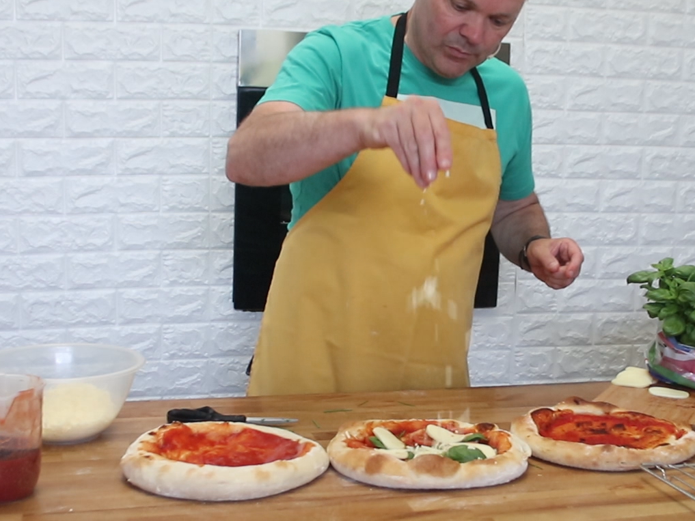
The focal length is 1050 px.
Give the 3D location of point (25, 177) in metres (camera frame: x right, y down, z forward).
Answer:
(-0.90, -0.24, 3.01)

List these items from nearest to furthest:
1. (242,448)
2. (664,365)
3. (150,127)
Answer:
(242,448) < (664,365) < (150,127)

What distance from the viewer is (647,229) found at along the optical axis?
11.4 ft

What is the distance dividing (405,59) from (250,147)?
48 centimetres

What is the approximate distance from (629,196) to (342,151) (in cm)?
192

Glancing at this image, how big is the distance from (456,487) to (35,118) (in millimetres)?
1947

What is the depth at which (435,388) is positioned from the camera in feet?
7.27

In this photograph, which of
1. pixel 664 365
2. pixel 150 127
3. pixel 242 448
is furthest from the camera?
pixel 150 127

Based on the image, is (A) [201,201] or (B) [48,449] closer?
(B) [48,449]

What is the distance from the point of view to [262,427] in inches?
67.4

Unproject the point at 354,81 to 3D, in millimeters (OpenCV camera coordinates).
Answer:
(15, -374, 2183)

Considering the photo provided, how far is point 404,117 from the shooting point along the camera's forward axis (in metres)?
1.62

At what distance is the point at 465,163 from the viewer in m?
2.21

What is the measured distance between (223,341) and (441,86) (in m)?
1.28

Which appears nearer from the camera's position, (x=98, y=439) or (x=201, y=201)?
(x=98, y=439)

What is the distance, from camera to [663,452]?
1.62 m

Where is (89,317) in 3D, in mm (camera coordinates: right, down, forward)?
(-745, 165, 3102)

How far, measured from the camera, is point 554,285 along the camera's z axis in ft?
7.20

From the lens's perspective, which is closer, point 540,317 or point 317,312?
point 317,312

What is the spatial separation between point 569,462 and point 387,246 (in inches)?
26.9

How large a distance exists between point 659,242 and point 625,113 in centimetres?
46

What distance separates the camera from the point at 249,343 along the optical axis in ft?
10.6

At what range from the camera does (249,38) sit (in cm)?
302
